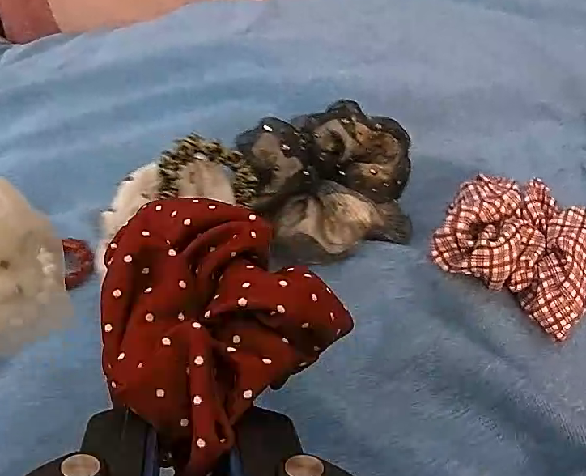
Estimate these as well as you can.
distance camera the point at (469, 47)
Somewhere near 15.4in.
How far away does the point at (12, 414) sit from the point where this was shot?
The depth is 7.7in.
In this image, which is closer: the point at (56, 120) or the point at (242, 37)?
The point at (56, 120) sits closer.
